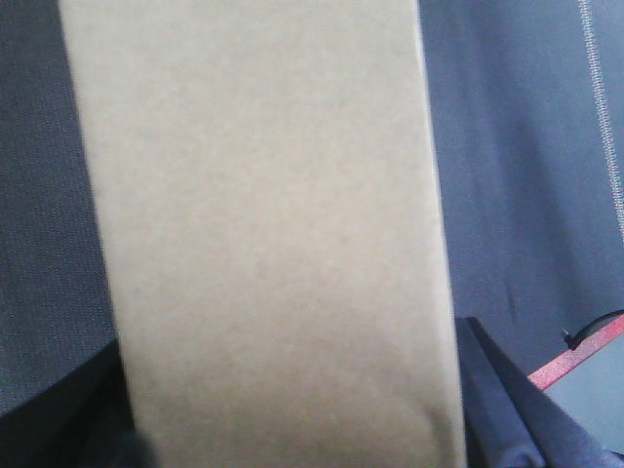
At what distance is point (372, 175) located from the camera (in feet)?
0.250

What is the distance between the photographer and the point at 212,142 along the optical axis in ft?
0.254

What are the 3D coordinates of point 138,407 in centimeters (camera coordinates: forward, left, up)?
(7.9, 2.7, -3.2)

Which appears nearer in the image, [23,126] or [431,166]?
[431,166]

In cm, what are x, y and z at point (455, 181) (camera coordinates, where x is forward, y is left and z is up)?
(48.3, -15.1, 3.1)

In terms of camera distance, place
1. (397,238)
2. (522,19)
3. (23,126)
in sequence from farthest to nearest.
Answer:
(522,19) → (23,126) → (397,238)

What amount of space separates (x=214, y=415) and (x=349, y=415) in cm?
2.1

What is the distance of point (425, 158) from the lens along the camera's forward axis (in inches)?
3.00

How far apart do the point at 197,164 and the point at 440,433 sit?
5.7 cm

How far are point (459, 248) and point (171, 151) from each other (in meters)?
0.429

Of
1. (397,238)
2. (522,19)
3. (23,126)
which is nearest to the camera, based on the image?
(397,238)

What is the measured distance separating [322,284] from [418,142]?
0.089 ft

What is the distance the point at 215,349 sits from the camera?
0.254ft

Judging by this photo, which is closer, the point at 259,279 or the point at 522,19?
the point at 259,279

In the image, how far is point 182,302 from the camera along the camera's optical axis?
3.05 inches

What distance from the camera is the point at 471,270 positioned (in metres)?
0.473

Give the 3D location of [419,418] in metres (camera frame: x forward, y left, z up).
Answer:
(0.075, -0.018, -0.032)

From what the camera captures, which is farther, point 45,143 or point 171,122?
point 45,143

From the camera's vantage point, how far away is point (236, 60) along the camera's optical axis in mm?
77

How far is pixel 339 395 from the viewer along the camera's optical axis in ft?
0.250

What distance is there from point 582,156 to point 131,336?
69.7cm

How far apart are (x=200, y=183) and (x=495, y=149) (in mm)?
511

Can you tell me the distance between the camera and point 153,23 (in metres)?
0.076
